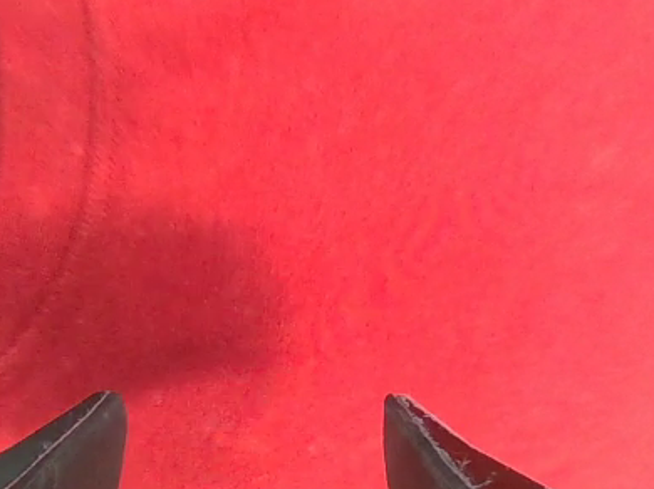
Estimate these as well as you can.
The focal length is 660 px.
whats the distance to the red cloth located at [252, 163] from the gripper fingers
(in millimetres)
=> about 60 millimetres
